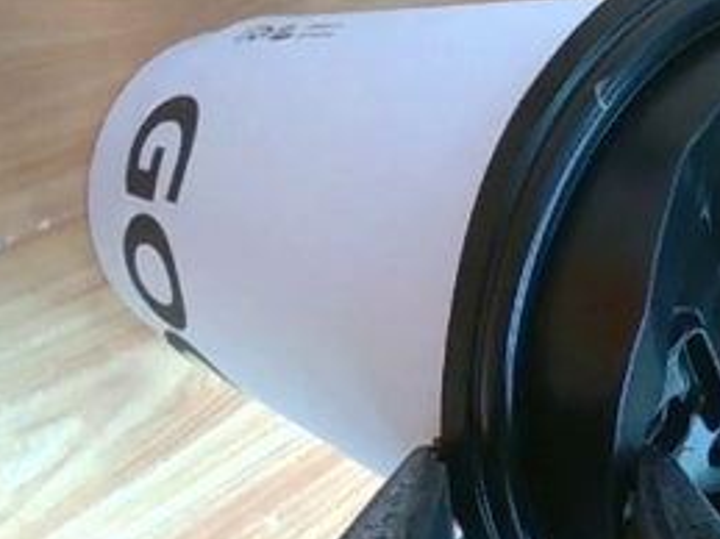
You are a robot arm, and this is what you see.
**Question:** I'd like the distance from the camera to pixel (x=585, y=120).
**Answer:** ~13.0 centimeters

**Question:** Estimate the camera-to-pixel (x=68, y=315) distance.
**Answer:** ~22.0 centimeters

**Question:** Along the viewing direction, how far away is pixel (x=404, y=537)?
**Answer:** ~11.0 centimeters

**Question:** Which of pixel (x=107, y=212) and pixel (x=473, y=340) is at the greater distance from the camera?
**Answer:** Pixel (x=107, y=212)

